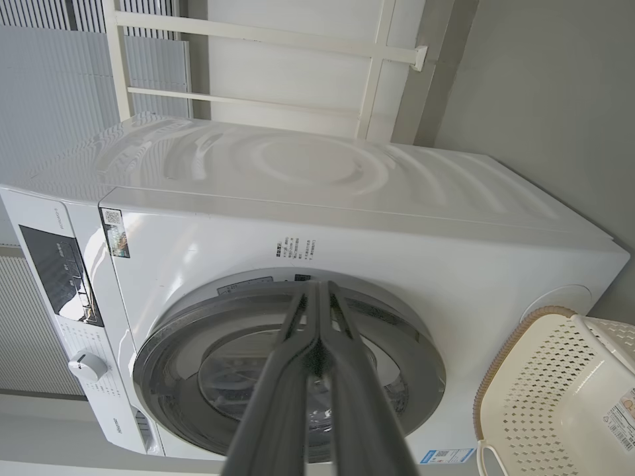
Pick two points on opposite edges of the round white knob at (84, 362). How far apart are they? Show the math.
Physical span ≈ 5.6 cm
Opposite edges: (76, 354), (100, 378)
Span in the image = √((100 − 76)² + (378 − 354)²) = 34 px
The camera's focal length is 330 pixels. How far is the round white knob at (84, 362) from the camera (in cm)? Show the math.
Depth = focal length × physical span / span in the image = 330 × 5.6 / 34 = 54.4 cm
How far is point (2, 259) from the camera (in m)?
1.43
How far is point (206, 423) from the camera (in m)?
0.59
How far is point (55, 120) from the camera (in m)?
1.16
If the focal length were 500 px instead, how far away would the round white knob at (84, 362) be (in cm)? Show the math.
Depth = focal length × physical span / span in the image = 500 × 5.6 / 34 = 82.4 cm
